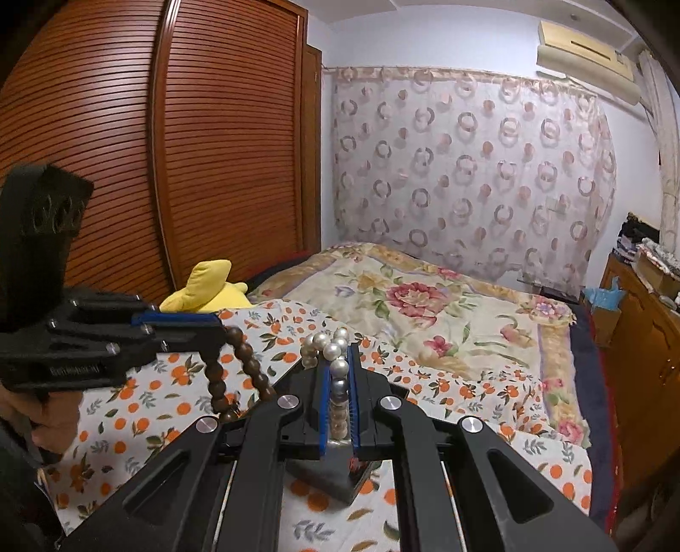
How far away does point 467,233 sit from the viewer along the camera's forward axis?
5.788ft

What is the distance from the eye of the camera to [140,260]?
0.692m

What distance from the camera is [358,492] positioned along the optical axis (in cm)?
18.2

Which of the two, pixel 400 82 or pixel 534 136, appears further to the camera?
pixel 400 82

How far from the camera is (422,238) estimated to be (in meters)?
1.968

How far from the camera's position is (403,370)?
698 mm

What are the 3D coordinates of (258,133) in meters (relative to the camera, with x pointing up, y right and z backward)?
(0.641, -0.332, -0.922)

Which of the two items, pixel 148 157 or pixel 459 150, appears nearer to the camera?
pixel 148 157

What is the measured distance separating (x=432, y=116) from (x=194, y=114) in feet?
5.279

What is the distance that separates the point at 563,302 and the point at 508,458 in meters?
1.436

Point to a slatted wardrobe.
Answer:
(191, 147)

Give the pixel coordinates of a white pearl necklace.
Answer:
(332,352)

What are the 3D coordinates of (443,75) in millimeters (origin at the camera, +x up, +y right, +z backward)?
(1537, 768, -1325)

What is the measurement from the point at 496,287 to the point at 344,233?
1484 mm

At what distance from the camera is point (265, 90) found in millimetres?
856

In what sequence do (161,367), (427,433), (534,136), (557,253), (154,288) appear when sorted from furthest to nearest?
1. (557,253)
2. (534,136)
3. (154,288)
4. (161,367)
5. (427,433)

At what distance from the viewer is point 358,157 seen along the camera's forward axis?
195.3 cm

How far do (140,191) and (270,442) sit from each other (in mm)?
904

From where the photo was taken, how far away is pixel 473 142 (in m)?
1.467
